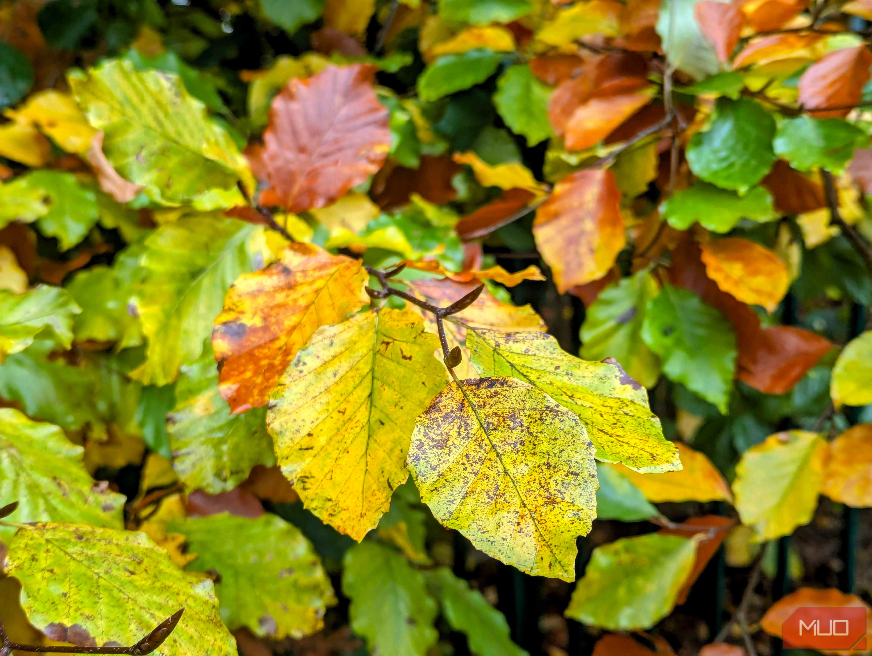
Query: Can you tell how far the yellow leaf at (354, 415) is from the camera? Give it in m. Leave out the unit.
Result: 0.219
Query: The red-brown leaf at (323, 137) — depth? Give it in m. Leave out the unit.
Result: 0.322
Query: between the spot at pixel (548, 232) and the sunlit leaf at (507, 471) which is further from camera
Result: spot at pixel (548, 232)
